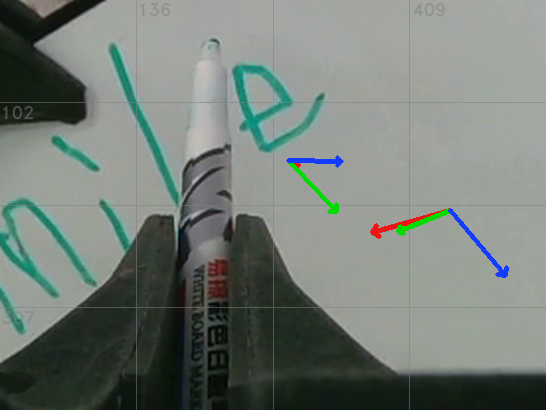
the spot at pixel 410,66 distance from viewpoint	24.9 centimeters
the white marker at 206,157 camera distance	14.9 centimeters
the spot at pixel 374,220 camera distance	26.8 centimeters
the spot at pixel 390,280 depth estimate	27.7 centimeters
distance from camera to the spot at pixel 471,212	26.7 centimeters
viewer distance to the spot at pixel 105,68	25.0 centimeters
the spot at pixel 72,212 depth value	27.0 centimeters
